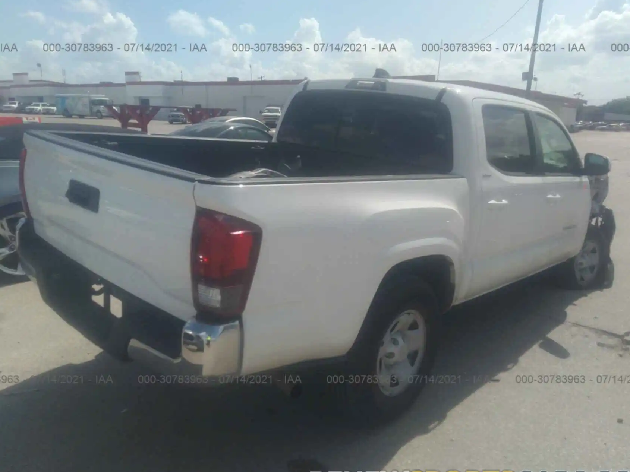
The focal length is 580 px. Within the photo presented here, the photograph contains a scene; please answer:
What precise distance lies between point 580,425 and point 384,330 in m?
1.55

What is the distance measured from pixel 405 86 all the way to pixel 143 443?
2.93m

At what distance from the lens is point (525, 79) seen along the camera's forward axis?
26.2 meters

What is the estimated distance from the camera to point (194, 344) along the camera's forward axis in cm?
240

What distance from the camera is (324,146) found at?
15.4 ft

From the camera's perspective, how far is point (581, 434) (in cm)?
356

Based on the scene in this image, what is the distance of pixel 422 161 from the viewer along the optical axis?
4.04m

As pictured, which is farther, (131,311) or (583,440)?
(583,440)

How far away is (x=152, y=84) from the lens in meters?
58.0

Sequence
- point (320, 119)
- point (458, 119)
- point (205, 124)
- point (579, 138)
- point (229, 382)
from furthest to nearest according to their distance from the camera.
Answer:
point (579, 138) > point (205, 124) > point (320, 119) > point (458, 119) > point (229, 382)

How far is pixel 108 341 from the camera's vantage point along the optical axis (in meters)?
2.97

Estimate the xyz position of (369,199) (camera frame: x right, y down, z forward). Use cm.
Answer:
(28, -19, 293)

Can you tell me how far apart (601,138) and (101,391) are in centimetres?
4941

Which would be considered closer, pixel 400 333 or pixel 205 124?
pixel 400 333

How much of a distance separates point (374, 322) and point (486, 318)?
2.59 meters

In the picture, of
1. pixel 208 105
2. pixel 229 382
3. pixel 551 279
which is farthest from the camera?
pixel 208 105

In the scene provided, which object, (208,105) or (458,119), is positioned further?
(208,105)

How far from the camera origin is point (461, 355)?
4604 millimetres

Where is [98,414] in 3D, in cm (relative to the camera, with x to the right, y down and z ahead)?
(-134, 111, 356)

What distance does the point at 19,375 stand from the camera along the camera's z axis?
399 centimetres

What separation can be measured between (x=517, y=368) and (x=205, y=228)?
3052 mm

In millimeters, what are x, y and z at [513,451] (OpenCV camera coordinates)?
(1171, 1270, 3366)

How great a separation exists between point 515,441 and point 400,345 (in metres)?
0.90
